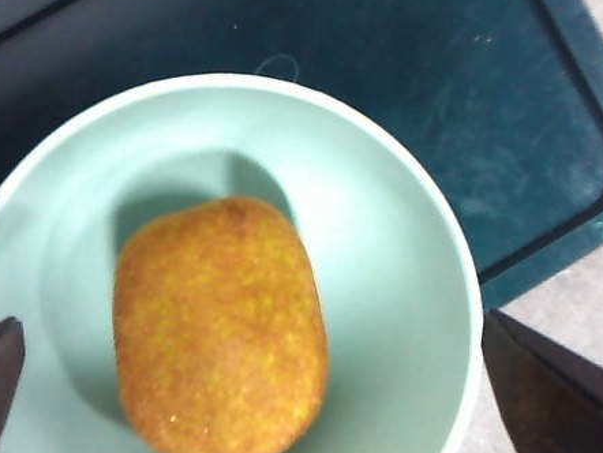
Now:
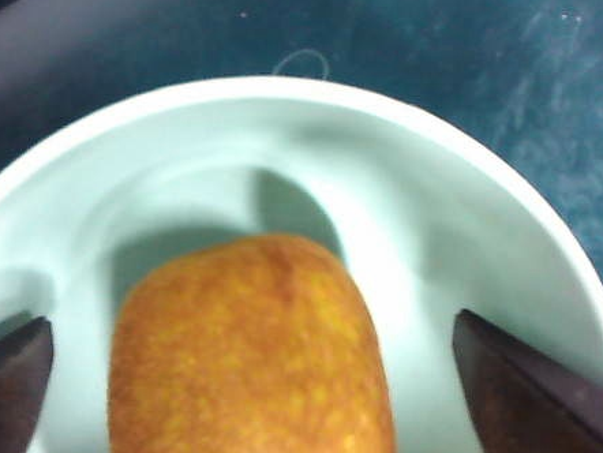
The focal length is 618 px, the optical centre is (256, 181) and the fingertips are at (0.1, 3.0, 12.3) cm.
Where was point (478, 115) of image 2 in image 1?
[412, 109]
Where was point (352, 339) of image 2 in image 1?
[290, 262]
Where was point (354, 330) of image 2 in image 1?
[291, 256]
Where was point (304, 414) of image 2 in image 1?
[257, 315]
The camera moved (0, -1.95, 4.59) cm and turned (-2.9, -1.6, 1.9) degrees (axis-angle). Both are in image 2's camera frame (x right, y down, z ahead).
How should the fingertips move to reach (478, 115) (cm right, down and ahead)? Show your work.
Same point in image 1: (412, 109)
Lens distortion: small
Corrected for the turn = (412, 109) rotated by (2.9, 1.6, -1.9) degrees = (429, 71)
Disparity in x = 429 - 478 = -49 px
Pixels from centre = 429 - 256 = 173 px
Depth = (focal length * move right - pixels from centre * move ahead) / disparity = (618 * 0 - 173 * 4.59) / (-49) = (0 - 794.07) / (-49) = -794.07 / (-49) = 16.2 cm
Right of the camera = (x - centre x) * depth / focal length = (478 - 256) * 16.2 / 618 = 5.8 cm
Down from the camera = (y - centre y) * depth / focal length = (115 - 181) * 16.2 / 618 = -1.7 cm
Offset = (right, down, depth) - fingertips = (5.8, -1.7, 16.2) - (0.1, 3.0, 12.3) = (5.7, -4.7, 3.9) cm
If I closed now, would that point be between the fingertips? no
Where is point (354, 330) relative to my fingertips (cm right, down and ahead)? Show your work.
Same point in image 1: (291, 256)
Lens distortion: small
Corrected for the turn = (291, 256) rotated by (2.9, 1.6, -1.9) degrees = (310, 223)
Disparity in y = 223 - 330 = -107 px
Pixels from centre = 223 - 181 = 42 px
Depth = (focal length * move down - pixels from centre * move ahead) / disparity = (618 * (-1.95) - 42 * 4.59) / (-107) = (-1205.1 - 192.78) / (-107) = -1397.88 / (-107) = 13.1 cm
Right of the camera = (x - centre x) * depth / focal length = (354 - 256) * 13.1 / 618 = 2.1 cm
Down from the camera = (y - centre y) * depth / focal length = (330 - 181) * 13.1 / 618 = 3.2 cm
Offset = (right, down, depth) - fingertips = (2.1, 3.2, 13.1) - (0.1, 3.0, 12.3) = (2.0, 0.2, 0.8) cm
If I closed now, would that point be between the fingertips? maybe
